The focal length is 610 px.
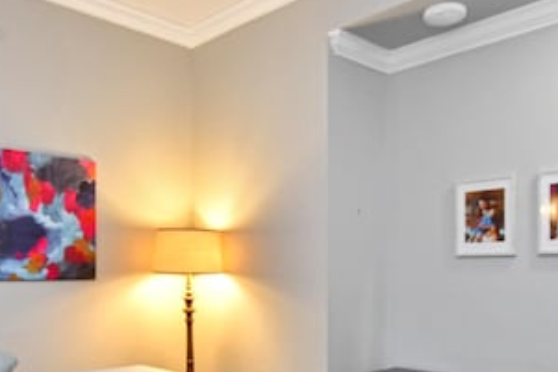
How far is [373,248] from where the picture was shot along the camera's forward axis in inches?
130

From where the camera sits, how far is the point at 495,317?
286cm

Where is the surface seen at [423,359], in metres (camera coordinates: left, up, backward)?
(-0.76, -0.92, -3.14)

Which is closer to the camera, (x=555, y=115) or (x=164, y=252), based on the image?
(x=555, y=115)

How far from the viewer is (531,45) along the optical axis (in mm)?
2867

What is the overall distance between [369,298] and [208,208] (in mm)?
1182

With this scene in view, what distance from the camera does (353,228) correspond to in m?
3.20

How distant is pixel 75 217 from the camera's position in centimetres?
333

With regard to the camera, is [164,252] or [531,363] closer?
[531,363]

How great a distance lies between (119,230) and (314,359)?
1.35 metres

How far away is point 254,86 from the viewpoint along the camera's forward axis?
11.7 feet

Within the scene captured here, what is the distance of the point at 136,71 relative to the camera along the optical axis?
3.72 meters

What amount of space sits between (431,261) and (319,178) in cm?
73

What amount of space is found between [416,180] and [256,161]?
2.95 ft

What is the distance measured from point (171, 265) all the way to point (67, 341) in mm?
678

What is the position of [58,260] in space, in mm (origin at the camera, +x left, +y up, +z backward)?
(1174, -400, -3242)

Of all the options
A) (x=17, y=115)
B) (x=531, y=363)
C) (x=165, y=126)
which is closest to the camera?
(x=531, y=363)

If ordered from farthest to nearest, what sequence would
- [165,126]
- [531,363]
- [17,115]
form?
[165,126], [17,115], [531,363]

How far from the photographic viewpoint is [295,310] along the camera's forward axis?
3190mm

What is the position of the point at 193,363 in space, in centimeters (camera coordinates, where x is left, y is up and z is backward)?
(52, -109, -368)

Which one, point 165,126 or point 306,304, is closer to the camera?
point 306,304

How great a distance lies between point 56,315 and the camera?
3.22 metres

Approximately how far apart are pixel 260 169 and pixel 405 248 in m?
0.92
